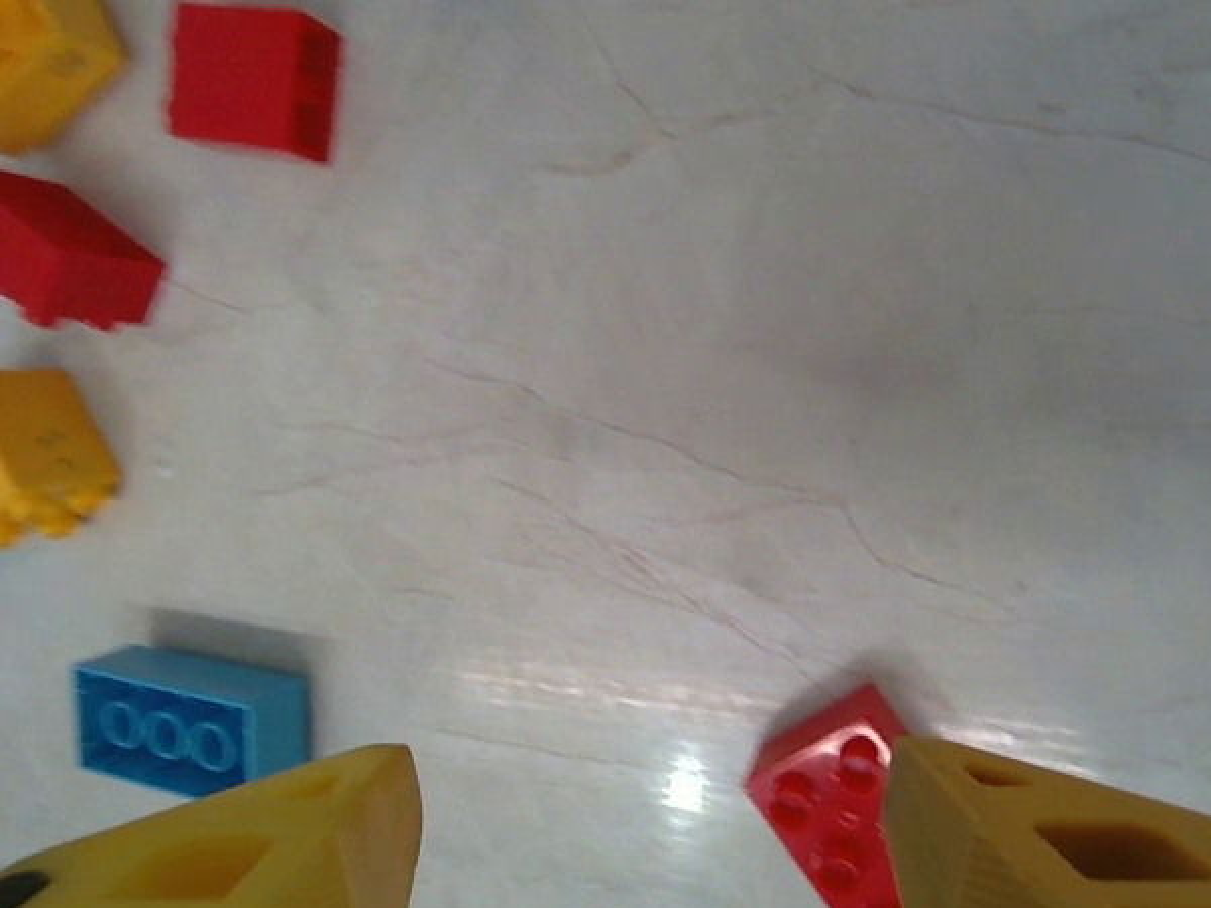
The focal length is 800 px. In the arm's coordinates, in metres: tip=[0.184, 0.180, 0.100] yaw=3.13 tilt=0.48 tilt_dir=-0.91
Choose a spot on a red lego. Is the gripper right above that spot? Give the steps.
Red lego: pixel (836, 808)
Going straight down, the gripper lands at: (770, 607)
Error right in the image ≈ 0.016 m
Error up in the image ≈ -0.037 m
Image right, in the arm's axes = (cos(yaw), sin(yaw)) = (cos(3.13), sin(3.13)) = (-1.000, 0.012)
Image up, in the arm's axes = (-sin(yaw), cos(yaw)) = (-0.012, -1.000)
Move = error right × image right + error up × image up = 0.016 × (-1.000, 0.012) + (-0.037) × (-0.012, -1.000) = (-0.016, 0.037) m
Target = tip + move = (0.184, 0.180) + (-0.016, 0.037) = (0.168, 0.217) m
Length of the move = √((-0.016)² + 0.037²) = 0.040 m
Lined up (within 0.02 m)? 0.040 ≥ 0.02, so no
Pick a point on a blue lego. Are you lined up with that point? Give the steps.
Blue lego: pixel (192, 721)
Going straight down, the gripper lands at: (770, 607)
Error right in the image ≈ -0.153 m
Error up in the image ≈ -0.038 m
Image right, in the arm's axes = (cos(yaw), sin(yaw)) = (cos(3.13), sin(3.13)) = (-1.000, 0.012)
Image up, in the arm's axes = (-sin(yaw), cos(yaw)) = (-0.012, -1.000)
Move = error right × image right + error up × image up = -0.153 × (-1.000, 0.012) + (-0.038) × (-0.012, -1.000) = (0.153, 0.036) m
Target = tip + move = (0.184, 0.180) + (0.153, 0.036) = (0.337, 0.216) m
Length of the move = √(0.153² + 0.036²) = 0.157 m
Lined up (within 0.02 m)? 0.157 ≥ 0.02, so no
